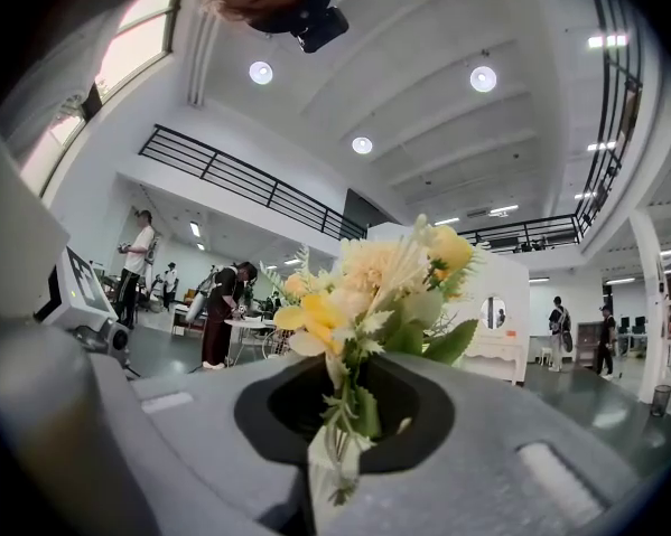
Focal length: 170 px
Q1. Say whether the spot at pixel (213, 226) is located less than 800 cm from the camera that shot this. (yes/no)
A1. yes

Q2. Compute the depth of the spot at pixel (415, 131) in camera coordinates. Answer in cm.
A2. 382.2 cm

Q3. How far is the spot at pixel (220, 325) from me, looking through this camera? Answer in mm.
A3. 1715 mm

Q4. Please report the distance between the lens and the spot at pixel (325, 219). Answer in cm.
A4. 445.4 cm

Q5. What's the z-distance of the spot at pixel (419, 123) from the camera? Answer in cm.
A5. 354.1 cm

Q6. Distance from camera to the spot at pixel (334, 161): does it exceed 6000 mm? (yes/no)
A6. no

